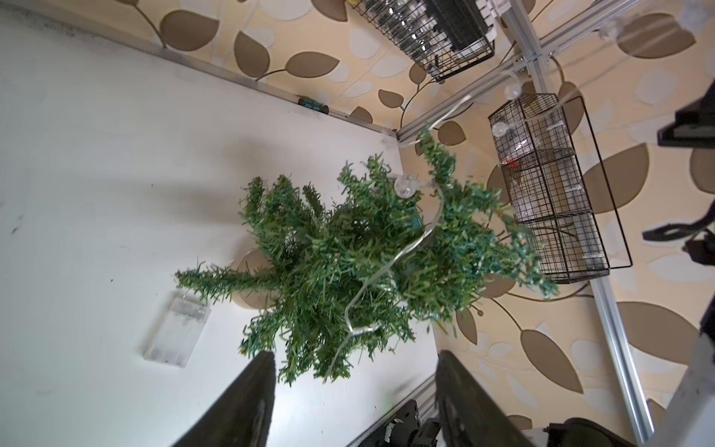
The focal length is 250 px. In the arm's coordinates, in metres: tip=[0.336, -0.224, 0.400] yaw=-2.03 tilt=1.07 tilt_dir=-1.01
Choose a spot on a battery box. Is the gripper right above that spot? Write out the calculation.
Battery box: at (176, 331)
Spot straight below the gripper: (170, 338)
Gap right in the image: about 0.006 m
Gap up in the image: about 0.008 m
Image right, in the arm's axes = (cos(yaw), sin(yaw)) = (cos(-2.03), sin(-2.03)) = (-0.443, -0.896)
Image up, in the arm's axes = (-sin(yaw), cos(yaw)) = (0.896, -0.443)
Move = gap right * image right + gap up * image up = 0.006 * (-0.443, -0.896) + 0.008 * (0.896, -0.443) = (0.005, -0.009) m
New position = tip + move = (0.336, -0.224) + (0.005, -0.009) = (0.341, -0.233) m
Length of the move = sqrt(0.005^2 + (-0.009)^2) = 0.010 m
Lined up (within 0.02 m)? 0.010 < 0.02, so yes
